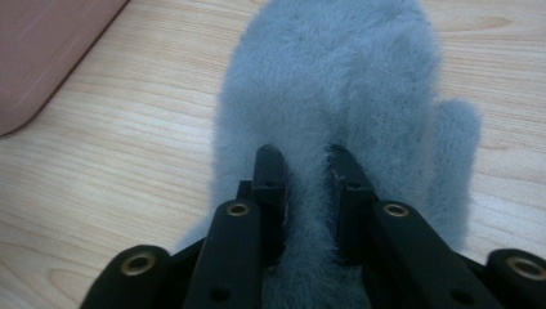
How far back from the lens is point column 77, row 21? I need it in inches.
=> Roughly 8 in
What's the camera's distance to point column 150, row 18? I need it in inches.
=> Roughly 9 in
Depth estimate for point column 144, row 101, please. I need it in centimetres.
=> Roughly 19 cm
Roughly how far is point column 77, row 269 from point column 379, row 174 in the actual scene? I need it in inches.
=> Roughly 6 in
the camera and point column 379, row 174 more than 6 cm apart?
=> Yes
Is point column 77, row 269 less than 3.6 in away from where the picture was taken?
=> No
